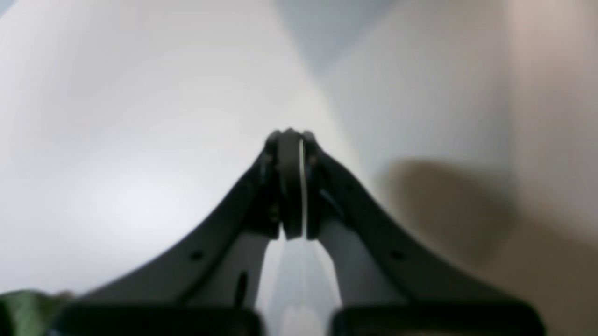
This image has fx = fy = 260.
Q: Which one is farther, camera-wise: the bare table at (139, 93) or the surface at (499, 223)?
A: bare table at (139, 93)
